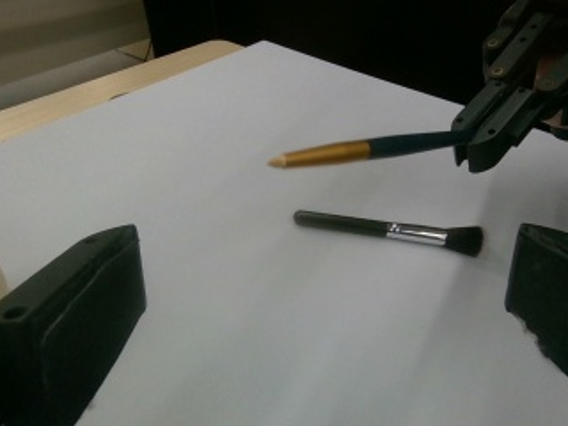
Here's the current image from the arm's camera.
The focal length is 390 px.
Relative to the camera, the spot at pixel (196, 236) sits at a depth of 11.6 in.
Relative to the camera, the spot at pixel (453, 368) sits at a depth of 9.0 in.
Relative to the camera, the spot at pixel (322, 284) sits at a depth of 10.5 in.
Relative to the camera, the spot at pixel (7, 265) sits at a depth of 10.3 in.
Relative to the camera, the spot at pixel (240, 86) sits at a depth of 19.4 in.
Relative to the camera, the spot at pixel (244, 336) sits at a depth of 9.3 in.
